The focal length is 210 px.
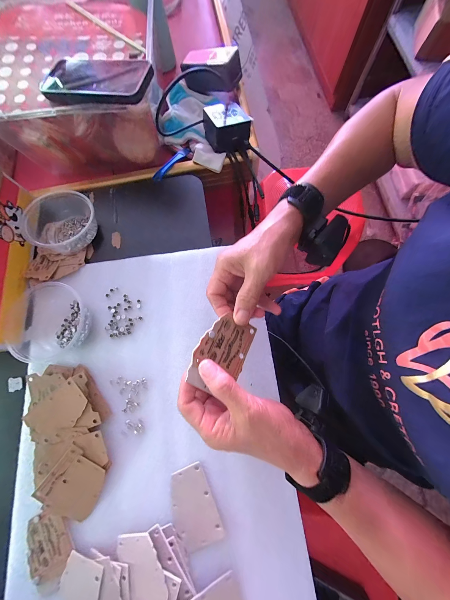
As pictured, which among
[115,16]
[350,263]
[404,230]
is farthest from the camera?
[350,263]

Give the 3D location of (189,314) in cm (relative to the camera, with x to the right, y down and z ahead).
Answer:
(-5.6, 2.2, 33.4)

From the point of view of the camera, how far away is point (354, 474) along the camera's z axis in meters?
0.220

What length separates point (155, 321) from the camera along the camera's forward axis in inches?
13.10

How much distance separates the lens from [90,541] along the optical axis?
0.265m

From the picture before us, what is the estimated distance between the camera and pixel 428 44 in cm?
83.1

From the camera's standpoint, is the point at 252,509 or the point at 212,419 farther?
the point at 252,509

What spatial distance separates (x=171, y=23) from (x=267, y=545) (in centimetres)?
114.5

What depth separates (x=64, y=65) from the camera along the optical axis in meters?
0.348

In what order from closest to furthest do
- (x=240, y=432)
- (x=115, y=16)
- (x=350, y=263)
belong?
(x=240, y=432) → (x=115, y=16) → (x=350, y=263)

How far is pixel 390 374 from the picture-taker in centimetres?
21.0

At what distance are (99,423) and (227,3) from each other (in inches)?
48.27

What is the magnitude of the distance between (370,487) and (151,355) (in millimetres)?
298

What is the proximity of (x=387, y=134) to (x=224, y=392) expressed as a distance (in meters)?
0.349

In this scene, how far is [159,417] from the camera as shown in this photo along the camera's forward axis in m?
0.300

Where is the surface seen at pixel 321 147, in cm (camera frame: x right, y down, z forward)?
(64.0, -101.4, 141.3)

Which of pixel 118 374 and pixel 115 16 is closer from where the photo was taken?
pixel 118 374

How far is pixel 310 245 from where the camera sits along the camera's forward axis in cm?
24.2

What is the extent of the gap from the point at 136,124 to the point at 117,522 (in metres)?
0.615

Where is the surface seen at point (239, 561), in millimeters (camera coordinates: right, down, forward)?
(17, 322, 261)

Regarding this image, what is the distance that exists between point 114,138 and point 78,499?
58.2cm

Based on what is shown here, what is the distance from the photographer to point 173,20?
1.938ft

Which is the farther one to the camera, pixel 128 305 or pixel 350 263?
pixel 350 263
